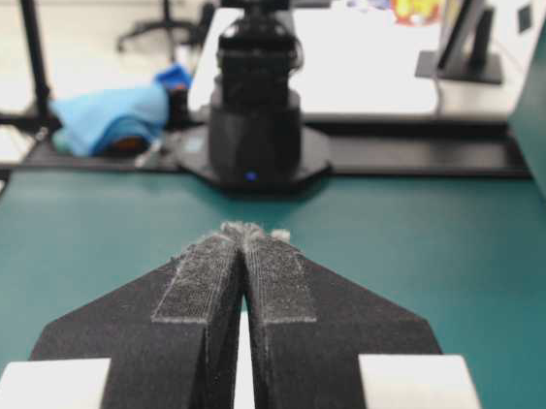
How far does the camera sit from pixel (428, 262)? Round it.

about 0.7 meters

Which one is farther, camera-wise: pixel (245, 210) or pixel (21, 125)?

pixel (21, 125)

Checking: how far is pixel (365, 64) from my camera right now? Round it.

about 1.3 meters

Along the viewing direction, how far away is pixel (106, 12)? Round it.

about 4.5 meters

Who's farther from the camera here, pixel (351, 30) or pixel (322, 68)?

pixel (351, 30)

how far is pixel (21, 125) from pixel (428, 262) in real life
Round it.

about 0.7 meters

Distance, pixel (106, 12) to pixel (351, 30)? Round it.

about 3.5 meters

